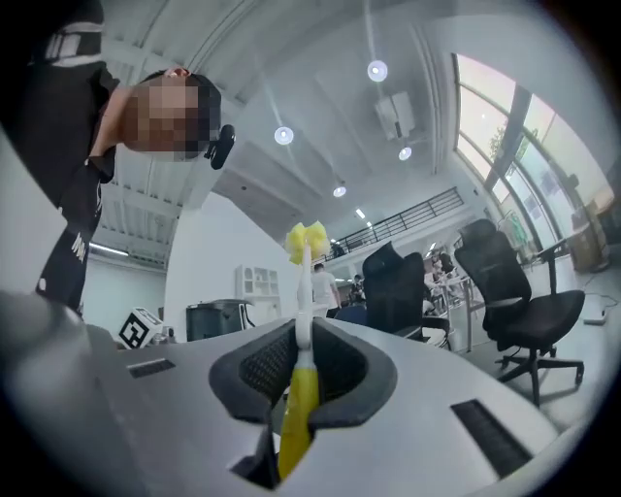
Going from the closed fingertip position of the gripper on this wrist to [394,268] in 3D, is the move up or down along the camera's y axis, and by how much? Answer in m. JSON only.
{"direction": "down", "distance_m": 0.082}

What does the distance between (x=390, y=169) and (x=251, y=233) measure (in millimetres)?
5784

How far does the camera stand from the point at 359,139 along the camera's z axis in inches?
159.50

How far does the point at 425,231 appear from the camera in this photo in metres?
4.41

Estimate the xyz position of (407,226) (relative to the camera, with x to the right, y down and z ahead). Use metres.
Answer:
(3.808, -0.755, 5.077)

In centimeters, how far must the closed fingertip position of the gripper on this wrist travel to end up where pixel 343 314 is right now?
144.0

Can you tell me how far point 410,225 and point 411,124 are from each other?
351.8 centimetres

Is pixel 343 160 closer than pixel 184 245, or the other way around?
pixel 184 245

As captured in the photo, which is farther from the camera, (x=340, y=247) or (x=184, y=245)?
(x=340, y=247)

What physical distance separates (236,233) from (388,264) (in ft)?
10.56

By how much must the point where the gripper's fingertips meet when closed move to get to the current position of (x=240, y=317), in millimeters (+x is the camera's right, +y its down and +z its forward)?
(-723, 707, 1270)

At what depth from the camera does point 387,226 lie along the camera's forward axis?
5663mm

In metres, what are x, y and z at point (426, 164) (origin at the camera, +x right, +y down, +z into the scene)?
(4.762, -3.316, 4.569)

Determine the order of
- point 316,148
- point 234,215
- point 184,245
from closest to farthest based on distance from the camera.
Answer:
point 184,245 < point 234,215 < point 316,148

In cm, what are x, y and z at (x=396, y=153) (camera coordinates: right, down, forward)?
(322.0, -341.2, 443.5)

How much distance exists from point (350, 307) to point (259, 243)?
9.764 feet

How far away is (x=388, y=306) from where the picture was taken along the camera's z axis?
794 mm

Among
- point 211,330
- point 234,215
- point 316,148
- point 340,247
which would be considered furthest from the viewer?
point 340,247

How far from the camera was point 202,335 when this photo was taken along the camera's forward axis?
1.15 m

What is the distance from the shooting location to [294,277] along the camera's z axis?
4.30 metres

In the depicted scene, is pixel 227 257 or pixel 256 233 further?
pixel 256 233

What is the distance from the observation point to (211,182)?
1440mm

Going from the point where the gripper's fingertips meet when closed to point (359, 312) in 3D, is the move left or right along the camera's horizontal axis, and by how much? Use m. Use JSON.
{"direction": "right", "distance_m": 0.482}

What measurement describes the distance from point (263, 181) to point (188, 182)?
4176 mm

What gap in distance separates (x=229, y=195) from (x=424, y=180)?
8330mm

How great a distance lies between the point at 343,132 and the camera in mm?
3905

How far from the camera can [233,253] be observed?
9.468 feet
